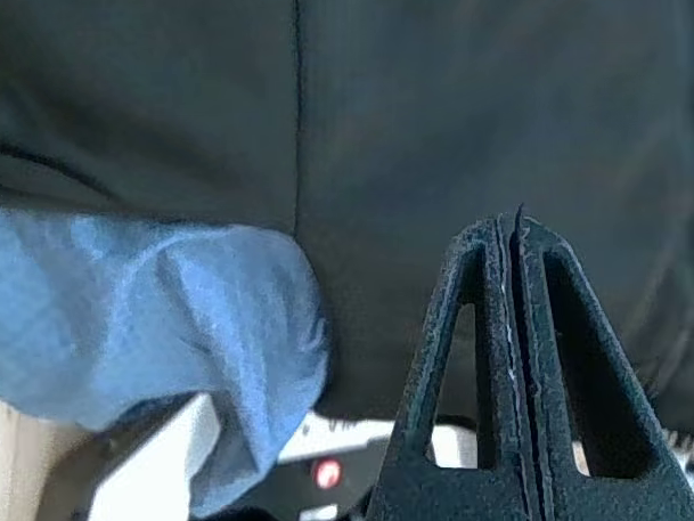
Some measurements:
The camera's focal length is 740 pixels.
Operator: Range to the spot at column 349, row 332? Tell me briefly.
Robot: Somewhere near 33.8cm.
Operator: Check whether the spot at column 692, row 331 lies at a greater depth than the spot at column 320, row 252.
Robot: Yes.
Operator: does the spot at column 8, row 190 sit closer to the lens than the spot at column 484, row 157 does
Robot: Yes.
